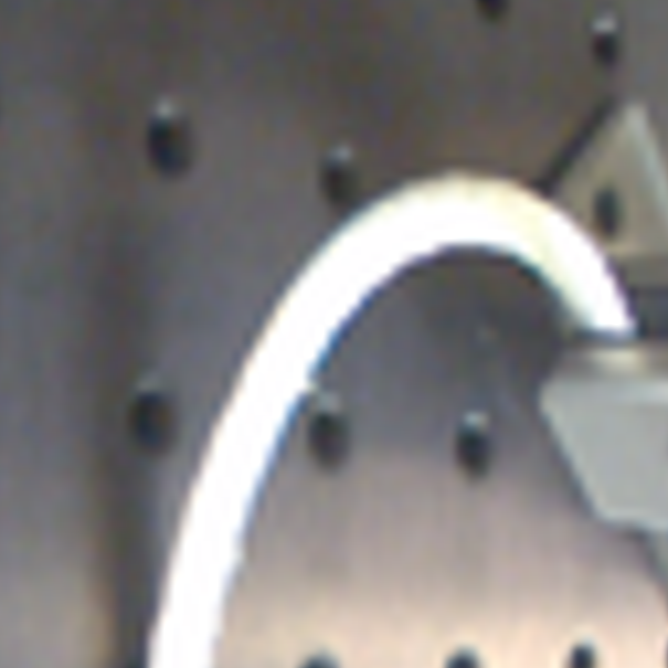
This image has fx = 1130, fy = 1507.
Is pixel (217, 153) located more distant from the camera compared to pixel (450, 5)? -> No.
What is the distance between the camera and pixel (100, 280)? Answer in a sentence. -> I'd estimate 127 mm.
How far into the scene is pixel (121, 302), counting from the camera? Tell me briefly. -> Somewhere near 128 mm.
